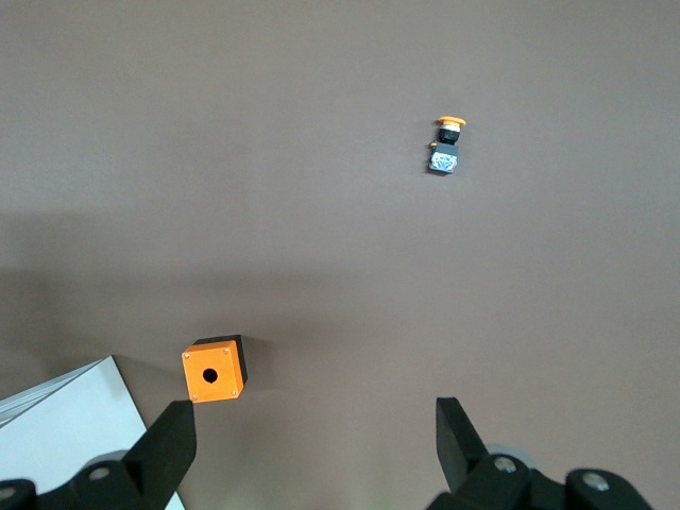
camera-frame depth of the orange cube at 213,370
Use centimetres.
I'd estimate 60cm.
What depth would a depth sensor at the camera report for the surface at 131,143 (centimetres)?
Close to 62cm.
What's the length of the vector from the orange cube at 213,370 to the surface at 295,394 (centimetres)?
I'd say 14cm.
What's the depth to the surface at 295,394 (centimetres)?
I'd say 66cm.
